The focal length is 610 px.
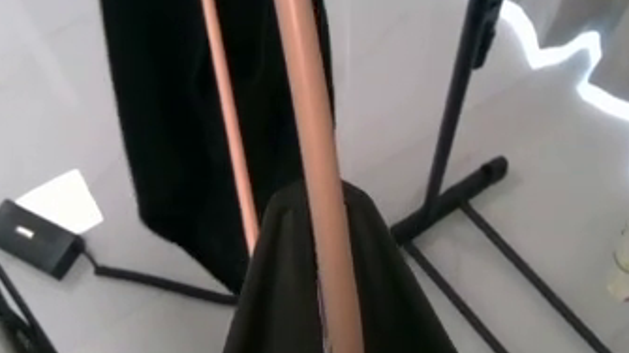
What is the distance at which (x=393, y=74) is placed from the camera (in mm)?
1423

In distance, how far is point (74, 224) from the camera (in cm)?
123.4

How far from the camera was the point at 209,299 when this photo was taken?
114.9 cm

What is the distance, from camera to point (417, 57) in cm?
143.8

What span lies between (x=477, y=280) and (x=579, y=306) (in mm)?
187

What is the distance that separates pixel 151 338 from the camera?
3.690 feet

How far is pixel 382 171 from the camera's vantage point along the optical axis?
131.0 centimetres

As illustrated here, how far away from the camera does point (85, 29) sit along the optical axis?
1467 millimetres

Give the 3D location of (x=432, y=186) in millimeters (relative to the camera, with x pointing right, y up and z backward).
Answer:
(216, -19, -1134)

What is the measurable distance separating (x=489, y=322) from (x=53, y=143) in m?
0.99

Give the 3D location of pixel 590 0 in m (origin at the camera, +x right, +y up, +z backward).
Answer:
(0.583, 0.372, -1.347)

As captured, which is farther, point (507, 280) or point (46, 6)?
point (46, 6)

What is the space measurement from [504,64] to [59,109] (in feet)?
3.34

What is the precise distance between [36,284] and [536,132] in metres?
1.09

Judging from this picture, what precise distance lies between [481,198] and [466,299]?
0.22 metres

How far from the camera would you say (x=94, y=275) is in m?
1.19

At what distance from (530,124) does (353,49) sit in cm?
43.4

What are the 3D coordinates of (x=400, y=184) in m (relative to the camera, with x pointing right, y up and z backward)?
(0.179, -0.018, -1.293)

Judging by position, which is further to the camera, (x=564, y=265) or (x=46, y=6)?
(x=46, y=6)

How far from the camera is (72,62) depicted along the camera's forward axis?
1423mm
